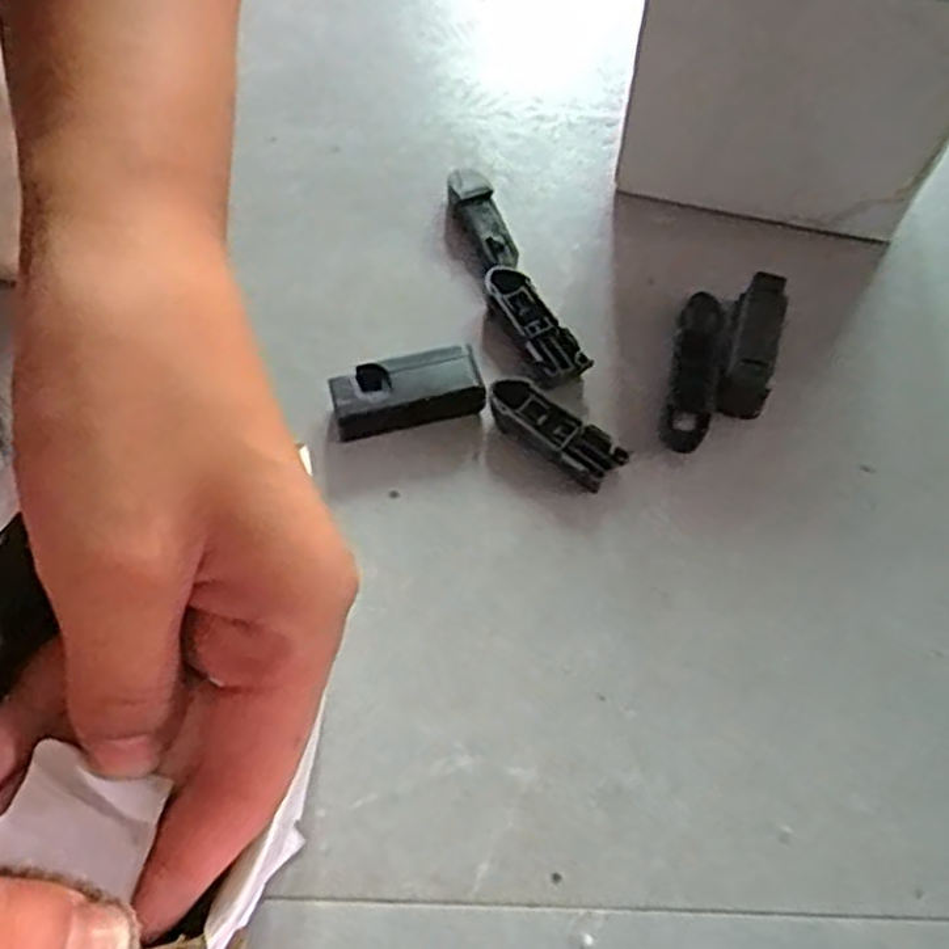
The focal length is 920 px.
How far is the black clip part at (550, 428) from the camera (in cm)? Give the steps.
Endpoints: (491, 385), (614, 470)
True size ≈ 5.8 cm
Apparent size = √((614 - 491)² + (470 - 385)²) = 150 px
Distance from the camera = focal length · true size / apparent size = 920 · 5.8 / 150 = 35.6 cm
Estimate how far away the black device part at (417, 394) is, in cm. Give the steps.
Endpoints: (332, 408), (481, 376)
True size ≈ 5.9 cm
Apparent size = √((481 - 332)² + (408 - 376)²) = 152 px
Distance from the camera = focal length · true size / apparent size = 920 · 5.9 / 152 = 35.7 cm
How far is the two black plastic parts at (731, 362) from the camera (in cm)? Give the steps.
Endpoints: (783, 277), (667, 447)
True size ≈ 8.2 cm
Apparent size = √((783 - 667)² + (447 - 277)²) = 206 px
Distance from the camera = focal length · true size / apparent size = 920 · 8.2 / 206 = 36.6 cm
